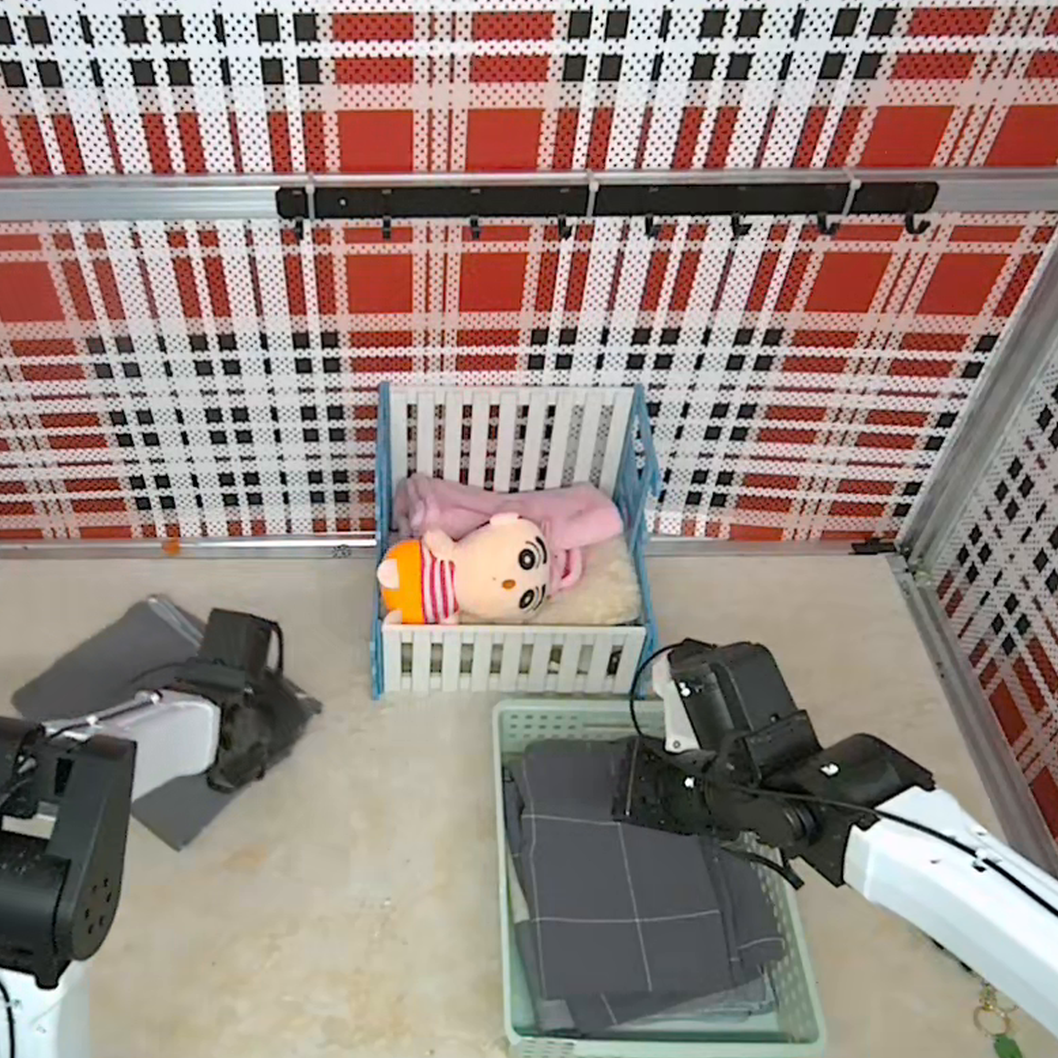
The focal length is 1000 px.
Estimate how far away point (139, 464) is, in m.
1.21
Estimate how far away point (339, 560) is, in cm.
125.4
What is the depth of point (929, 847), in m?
0.53
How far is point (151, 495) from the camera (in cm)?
124.3
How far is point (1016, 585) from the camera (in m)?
1.09
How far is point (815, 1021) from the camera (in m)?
0.79
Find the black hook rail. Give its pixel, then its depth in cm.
(562, 203), 90.1 cm
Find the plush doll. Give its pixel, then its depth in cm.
(505, 567), 101.6 cm
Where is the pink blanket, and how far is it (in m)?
(423, 506), 1.077 m
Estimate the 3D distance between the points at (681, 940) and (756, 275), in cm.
66.1
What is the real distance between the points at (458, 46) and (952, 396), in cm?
67.4
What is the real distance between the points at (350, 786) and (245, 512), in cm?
42.3
